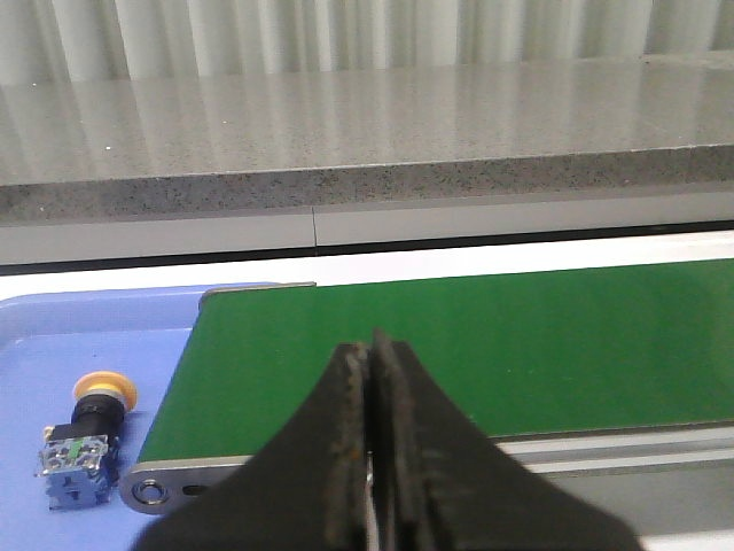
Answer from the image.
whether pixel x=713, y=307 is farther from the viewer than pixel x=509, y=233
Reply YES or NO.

NO

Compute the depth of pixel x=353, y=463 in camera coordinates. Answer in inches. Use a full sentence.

The distance between the lens and pixel x=353, y=463 is 2.8 inches.

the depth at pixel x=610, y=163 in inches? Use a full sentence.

The camera sees pixel x=610, y=163 at a depth of 21.4 inches.

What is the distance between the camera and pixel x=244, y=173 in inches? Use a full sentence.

Looking through the camera, pixel x=244, y=173 is about 21.0 inches away.

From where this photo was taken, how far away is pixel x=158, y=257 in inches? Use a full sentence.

The photo places pixel x=158, y=257 at a depth of 22.8 inches.

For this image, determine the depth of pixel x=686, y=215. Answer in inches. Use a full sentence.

Looking through the camera, pixel x=686, y=215 is about 23.1 inches away.

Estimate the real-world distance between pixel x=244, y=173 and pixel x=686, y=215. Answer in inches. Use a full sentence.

Measured in 3D, the distance from pixel x=244, y=173 to pixel x=686, y=215 is 17.8 inches.

